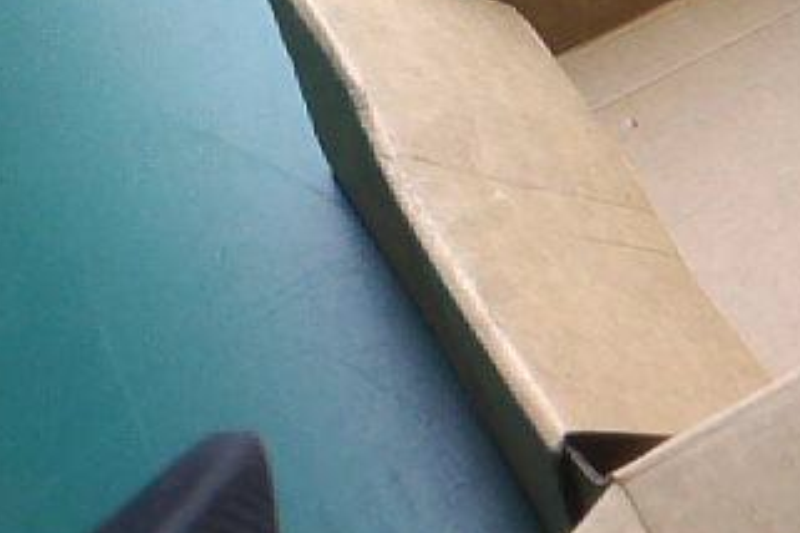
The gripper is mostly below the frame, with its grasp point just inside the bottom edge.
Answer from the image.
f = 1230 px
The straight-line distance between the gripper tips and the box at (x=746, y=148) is 12 in.
